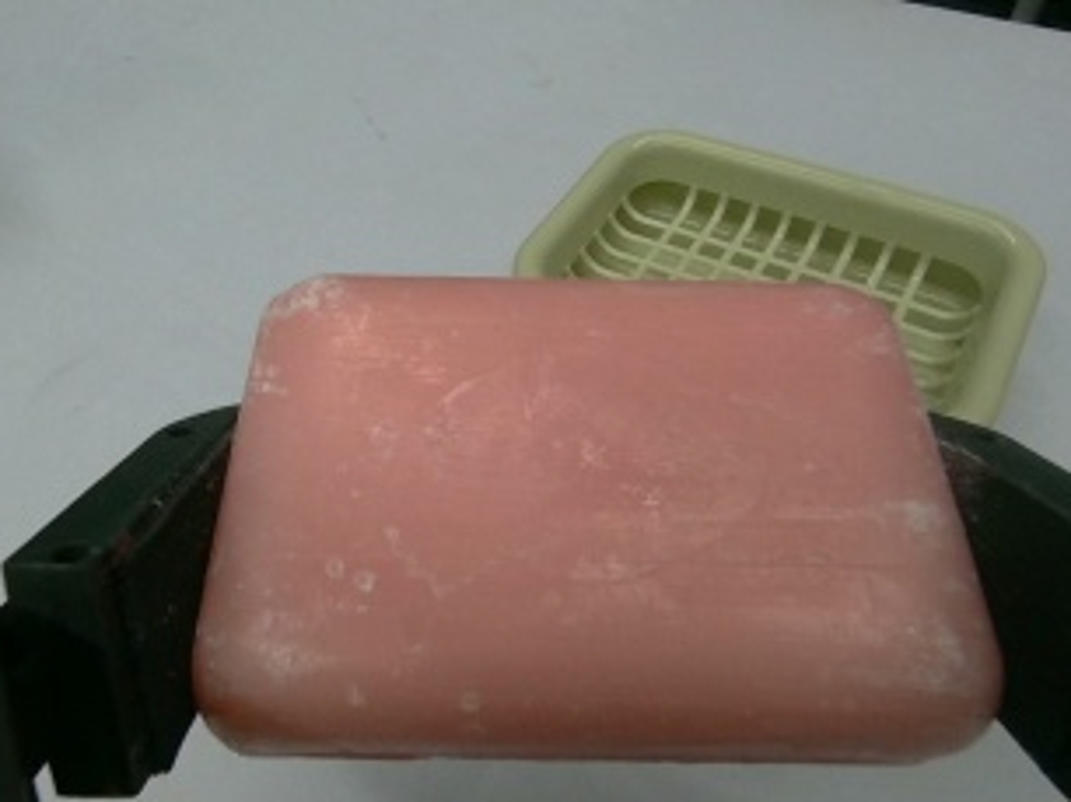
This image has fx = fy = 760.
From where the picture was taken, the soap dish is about 0.235m away.
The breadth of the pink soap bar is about 0.050m.
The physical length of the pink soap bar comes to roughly 0.071m.
